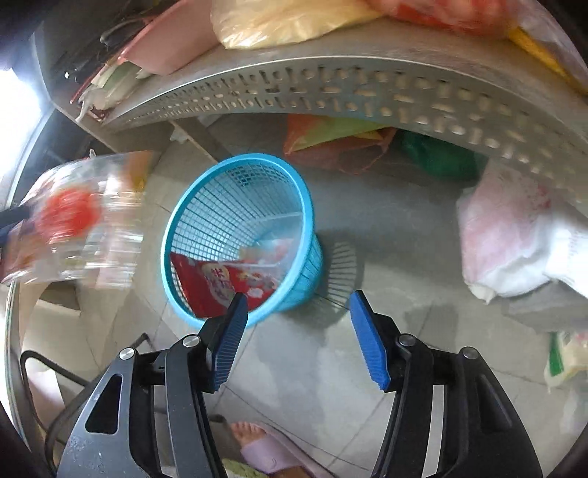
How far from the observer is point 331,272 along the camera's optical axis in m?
0.369

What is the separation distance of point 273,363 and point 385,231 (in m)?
0.300

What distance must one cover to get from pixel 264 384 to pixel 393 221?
0.369 meters

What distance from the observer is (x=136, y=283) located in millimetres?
548

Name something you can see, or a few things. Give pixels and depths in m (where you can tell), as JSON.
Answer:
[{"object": "blue basket", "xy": [243, 235]}, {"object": "clear plastic tub", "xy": [272, 243]}, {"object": "grey tiled floor", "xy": [386, 221], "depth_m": 0.359}, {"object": "pale slipper", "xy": [257, 441]}, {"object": "red printed wrapper", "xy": [217, 283]}, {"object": "perforated metal shelf", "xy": [331, 85]}]

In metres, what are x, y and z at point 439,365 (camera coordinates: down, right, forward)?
(0.046, 0.052, 0.063)

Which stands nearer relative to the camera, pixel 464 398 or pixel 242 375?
pixel 464 398

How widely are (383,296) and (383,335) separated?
10.79 inches

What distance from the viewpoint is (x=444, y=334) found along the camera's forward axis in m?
0.284

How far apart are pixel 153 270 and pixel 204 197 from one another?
338mm

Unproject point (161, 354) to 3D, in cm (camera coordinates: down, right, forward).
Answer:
(4.4, -5.5, 7.0)

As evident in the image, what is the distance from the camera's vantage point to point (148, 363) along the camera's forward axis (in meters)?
0.065

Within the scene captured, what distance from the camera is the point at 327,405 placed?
31.1 centimetres

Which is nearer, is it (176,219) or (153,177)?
(176,219)

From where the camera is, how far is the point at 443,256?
1.029 ft

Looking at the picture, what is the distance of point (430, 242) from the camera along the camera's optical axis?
1.069 ft

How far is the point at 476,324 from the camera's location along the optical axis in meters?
0.268

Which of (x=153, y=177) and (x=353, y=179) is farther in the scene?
(x=153, y=177)
